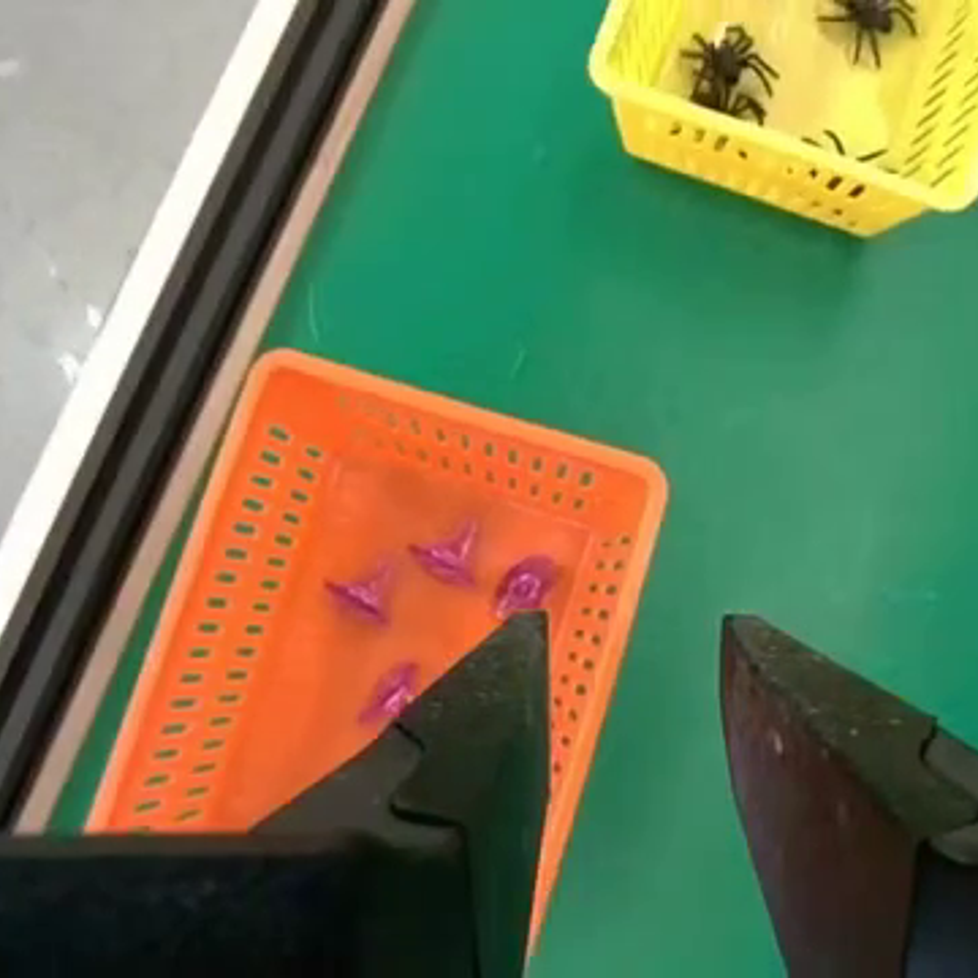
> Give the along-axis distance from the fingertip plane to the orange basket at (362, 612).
14.7 centimetres
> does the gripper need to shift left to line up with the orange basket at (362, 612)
yes
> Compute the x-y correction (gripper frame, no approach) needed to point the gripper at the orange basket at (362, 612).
left 7.1 centimetres; down 7.1 centimetres
